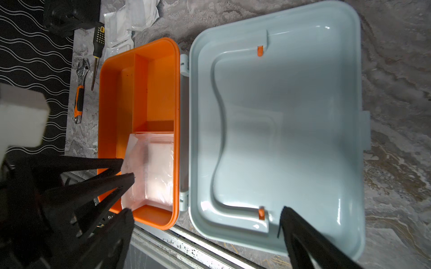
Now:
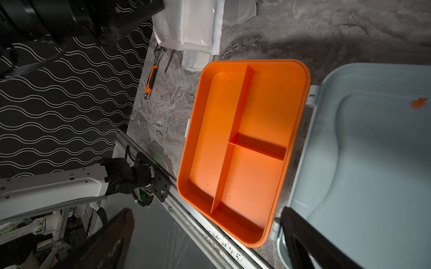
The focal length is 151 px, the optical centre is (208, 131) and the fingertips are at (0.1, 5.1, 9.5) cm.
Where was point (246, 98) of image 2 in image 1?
[146, 86]
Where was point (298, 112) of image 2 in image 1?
[176, 81]
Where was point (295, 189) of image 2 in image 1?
[194, 157]
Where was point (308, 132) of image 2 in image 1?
[189, 99]
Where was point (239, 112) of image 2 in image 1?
[141, 102]
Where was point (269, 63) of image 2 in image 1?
[149, 46]
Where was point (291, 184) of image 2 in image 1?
[188, 151]
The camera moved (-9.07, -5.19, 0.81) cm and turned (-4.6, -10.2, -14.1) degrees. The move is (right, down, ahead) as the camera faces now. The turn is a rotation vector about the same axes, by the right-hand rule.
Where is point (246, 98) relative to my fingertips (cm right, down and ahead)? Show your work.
Match in image 1: (146, 86)
Lens distortion: small
Without the rotation = (146, 86) rotated by (4.6, 10.2, 14.1) degrees = (188, 65)
Disparity in x = 188 − 246 = -58 px
Pixels from centre = 188 − 208 = -20 px
Depth = (focal length × move right − pixels from centre × move ahead) ÷ disparity = (151 × (-9.07) − (-20) × 0.81) ÷ (-58) = (-1369.57 − (-16.2)) ÷ (-58) = -1353.37 ÷ (-58) = 23.3 cm
Right of the camera ≈ 5.9 cm
Down from the camera ≈ -4.9 cm
From the fingertips = (right, down, depth) − fingertips = (5.9, -4.9, 23.3) − (0.1, 5.1, 9.5) = (5.8, -10.0, 13.8) cm
Is that point where the fingertips would close? no
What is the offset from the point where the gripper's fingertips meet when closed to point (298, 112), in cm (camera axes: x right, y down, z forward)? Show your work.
Match in image 1: (176, 81)
Lens distortion: small
Without the rotation = (176, 81) rotated by (4.6, 10.2, 14.1) degrees = (217, 65)
Disparity in x = 217 − 298 = -81 px
Pixels from centre = 217 − 208 = 9 px
Depth = (focal length × move right − pixels from centre × move ahead) ÷ disparity = (151 × (-9.07) − 9 × 0.81) ÷ (-81) = (-1369.57 − 7.29) ÷ (-81) = -1376.86 ÷ (-81) = 17.0 cm
Right of the camera = (x − centre x) × depth ÷ focal length = (298 − 208) × 17.0 ÷ 151 = 10.1 cm
Down from the camera = (y − centre y) × depth ÷ focal length = (112 − 131) × 17.0 ÷ 151 = -2.1 cm
From the fingertips = (right, down, depth) − fingertips = (10.1, -2.1, 17.0) − (0.1, 5.1, 9.5) = (10.0, -7.2, 7.5) cm
Is that point where the fingertips would close? no
